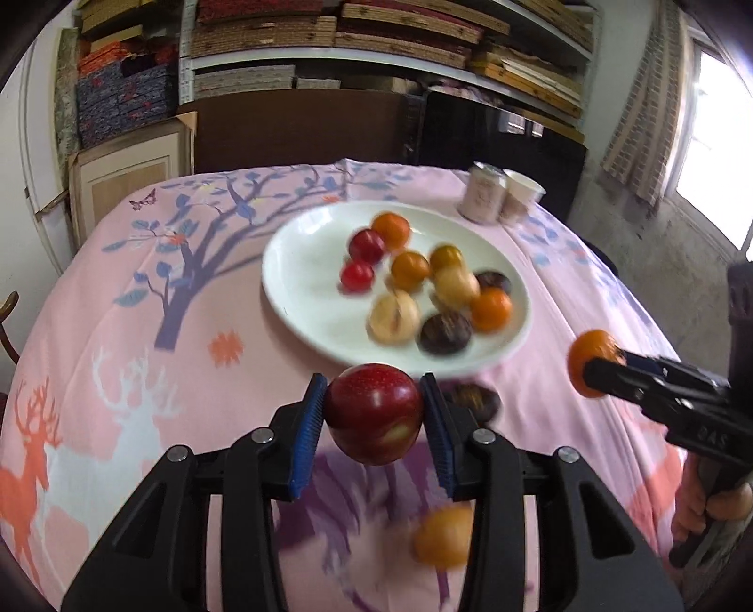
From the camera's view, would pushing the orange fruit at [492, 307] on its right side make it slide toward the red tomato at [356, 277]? yes
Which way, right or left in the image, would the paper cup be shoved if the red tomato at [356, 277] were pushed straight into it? right
